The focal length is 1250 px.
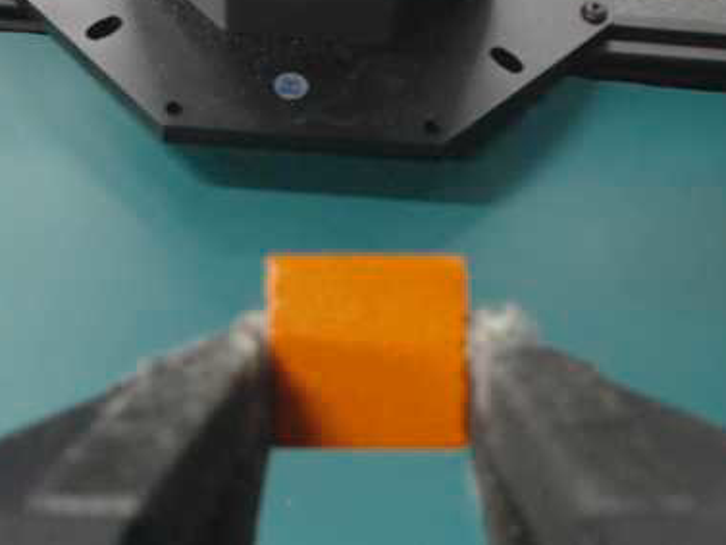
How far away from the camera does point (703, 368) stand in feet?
1.141

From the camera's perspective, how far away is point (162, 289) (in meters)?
0.345

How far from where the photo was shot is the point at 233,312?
0.343m

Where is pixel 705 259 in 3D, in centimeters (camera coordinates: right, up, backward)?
(10.1, 0.4, -36.7)

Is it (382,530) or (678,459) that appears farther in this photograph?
(382,530)

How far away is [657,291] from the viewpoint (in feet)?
1.182

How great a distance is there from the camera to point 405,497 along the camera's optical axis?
31.9 centimetres

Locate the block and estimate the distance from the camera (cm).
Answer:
(366,349), 15.1 cm

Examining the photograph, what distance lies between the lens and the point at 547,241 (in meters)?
0.366

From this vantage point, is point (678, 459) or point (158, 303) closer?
point (678, 459)

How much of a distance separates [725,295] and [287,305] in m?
0.238

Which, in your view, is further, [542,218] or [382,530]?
[542,218]

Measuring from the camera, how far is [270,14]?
35.5 cm

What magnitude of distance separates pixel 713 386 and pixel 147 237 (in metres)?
0.163

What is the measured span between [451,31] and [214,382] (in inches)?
10.44

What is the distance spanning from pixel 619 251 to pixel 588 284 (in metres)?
0.016

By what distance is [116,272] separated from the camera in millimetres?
346

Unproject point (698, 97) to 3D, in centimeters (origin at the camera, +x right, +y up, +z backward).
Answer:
(10.7, 5.6, -40.0)
